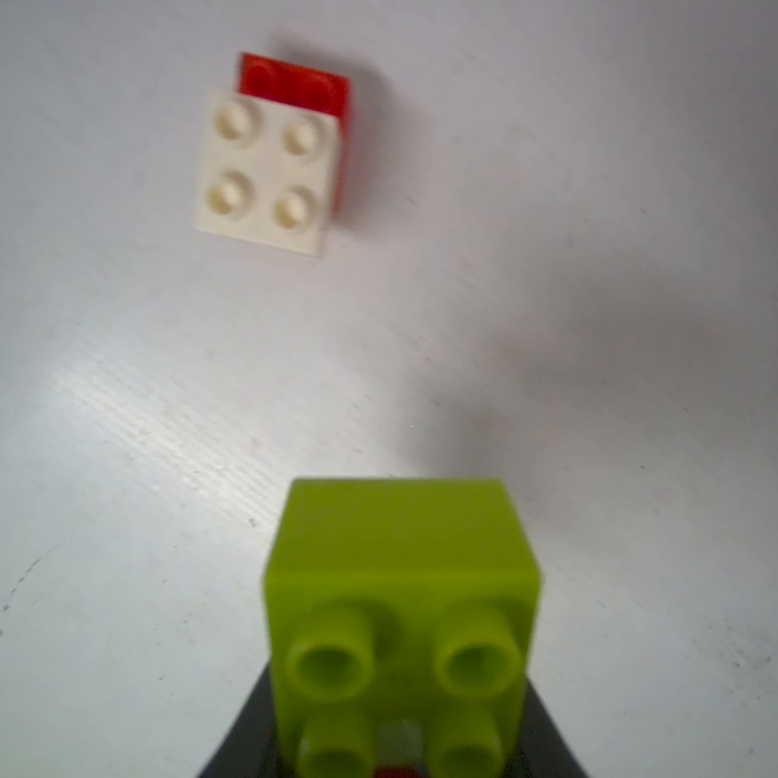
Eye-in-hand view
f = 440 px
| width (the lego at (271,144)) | 3.2 centimetres |
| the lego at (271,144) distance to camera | 10.7 centimetres |
